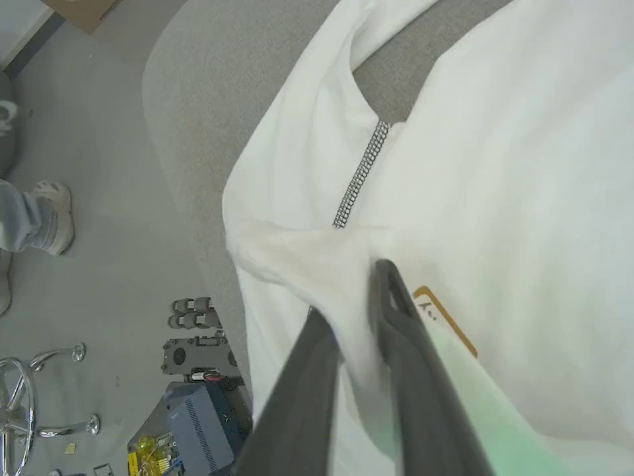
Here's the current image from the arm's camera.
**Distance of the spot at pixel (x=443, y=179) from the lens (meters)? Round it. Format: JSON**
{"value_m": 0.17}

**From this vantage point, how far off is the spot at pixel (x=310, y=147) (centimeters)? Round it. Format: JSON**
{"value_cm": 21}

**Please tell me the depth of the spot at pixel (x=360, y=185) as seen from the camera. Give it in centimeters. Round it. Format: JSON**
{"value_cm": 19}

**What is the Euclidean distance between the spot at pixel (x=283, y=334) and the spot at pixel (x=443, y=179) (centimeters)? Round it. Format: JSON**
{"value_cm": 13}

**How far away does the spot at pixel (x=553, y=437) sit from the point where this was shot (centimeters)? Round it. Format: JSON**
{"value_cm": 12}

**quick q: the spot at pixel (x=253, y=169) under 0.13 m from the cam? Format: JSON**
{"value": false}

